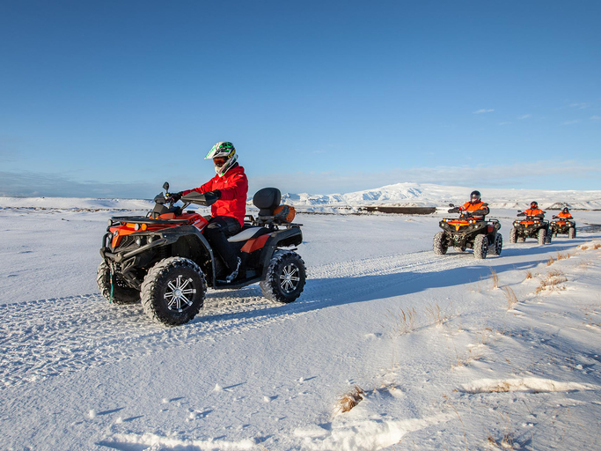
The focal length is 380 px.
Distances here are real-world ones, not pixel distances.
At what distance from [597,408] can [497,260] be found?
9.54m

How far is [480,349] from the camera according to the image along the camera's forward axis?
3.10 meters

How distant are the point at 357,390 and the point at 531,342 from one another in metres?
1.71

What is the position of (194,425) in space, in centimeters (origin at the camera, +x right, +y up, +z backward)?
(-63, -118, -231)

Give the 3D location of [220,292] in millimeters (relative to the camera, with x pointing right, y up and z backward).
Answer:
(-1274, -1077, -6194)

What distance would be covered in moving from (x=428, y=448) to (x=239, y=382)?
1.51m

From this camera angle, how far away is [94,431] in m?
2.30

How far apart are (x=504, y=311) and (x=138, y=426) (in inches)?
159

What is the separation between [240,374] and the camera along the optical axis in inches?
119

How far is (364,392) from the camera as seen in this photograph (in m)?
2.54

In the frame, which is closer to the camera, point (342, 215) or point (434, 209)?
point (342, 215)

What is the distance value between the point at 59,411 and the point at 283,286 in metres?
3.29

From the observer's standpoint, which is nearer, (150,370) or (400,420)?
(400,420)

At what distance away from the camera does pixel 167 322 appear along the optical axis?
4182 millimetres

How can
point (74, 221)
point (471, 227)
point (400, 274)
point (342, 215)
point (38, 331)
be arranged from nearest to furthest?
point (38, 331) < point (400, 274) < point (471, 227) < point (74, 221) < point (342, 215)

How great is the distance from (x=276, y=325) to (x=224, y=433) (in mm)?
2164

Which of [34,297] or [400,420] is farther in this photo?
[34,297]

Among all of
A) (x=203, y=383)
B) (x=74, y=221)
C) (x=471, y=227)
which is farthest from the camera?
(x=74, y=221)

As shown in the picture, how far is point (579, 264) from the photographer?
26.6 ft

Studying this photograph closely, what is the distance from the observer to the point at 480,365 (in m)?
2.75

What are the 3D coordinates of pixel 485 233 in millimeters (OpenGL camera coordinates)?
(5598, -257, -11443)

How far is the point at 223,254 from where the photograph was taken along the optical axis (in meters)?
5.05

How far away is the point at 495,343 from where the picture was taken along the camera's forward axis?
3.18 m
